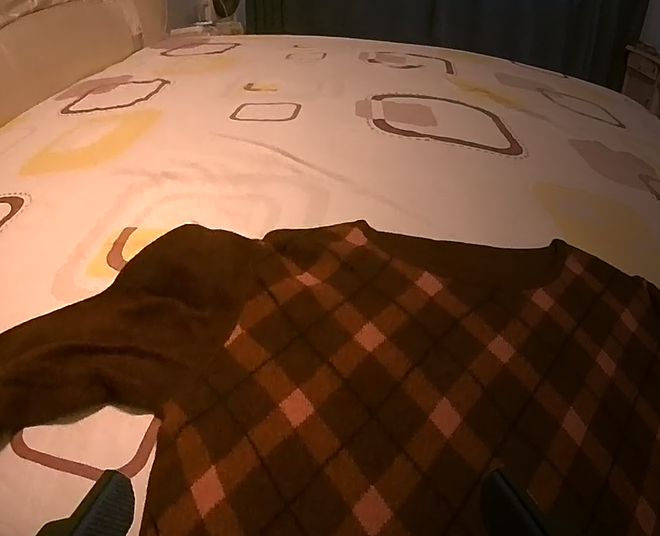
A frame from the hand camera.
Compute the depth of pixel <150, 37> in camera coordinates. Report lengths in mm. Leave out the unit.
1353
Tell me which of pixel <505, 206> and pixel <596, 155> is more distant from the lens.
pixel <596, 155>
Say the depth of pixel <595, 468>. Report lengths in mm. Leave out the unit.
202
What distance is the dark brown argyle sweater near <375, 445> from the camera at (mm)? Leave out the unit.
215
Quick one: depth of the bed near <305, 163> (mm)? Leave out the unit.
501
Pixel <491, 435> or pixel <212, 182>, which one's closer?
pixel <491, 435>
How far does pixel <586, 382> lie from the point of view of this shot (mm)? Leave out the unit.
255
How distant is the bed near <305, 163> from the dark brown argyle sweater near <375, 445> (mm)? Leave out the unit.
364
